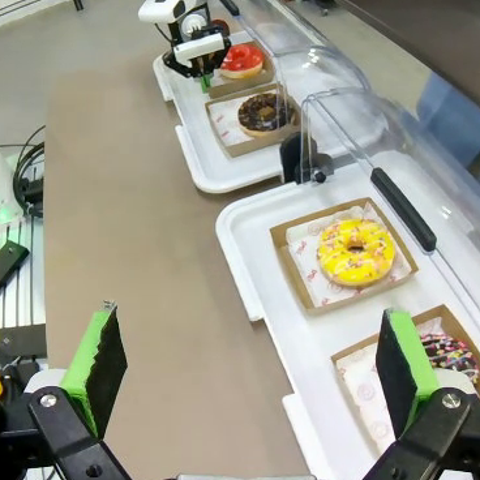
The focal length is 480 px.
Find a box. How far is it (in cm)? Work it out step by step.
Position in the image: (279, 232)
Opposite edges: (286, 274), (398, 233)
Apparent size = √((398 − 286)² + (274 − 233)²) = 119 px
True size ≈ 14.8 cm
Distance from the camera = focal length × true size ÷ apparent size = 480 × 14.8 ÷ 119 = 59.7 cm
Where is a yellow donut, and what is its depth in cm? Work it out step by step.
Position in the image: (355, 256)
Opposite edges: (317, 253), (394, 253)
Apparent size = 394 − 317 = 77 px
True size ≈ 9.3 cm
Distance from the camera = focal length × true size ÷ apparent size = 480 × 9.3 ÷ 77 = 58.0 cm
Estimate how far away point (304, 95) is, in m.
0.553
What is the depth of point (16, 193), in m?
0.962
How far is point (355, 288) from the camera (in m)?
0.536
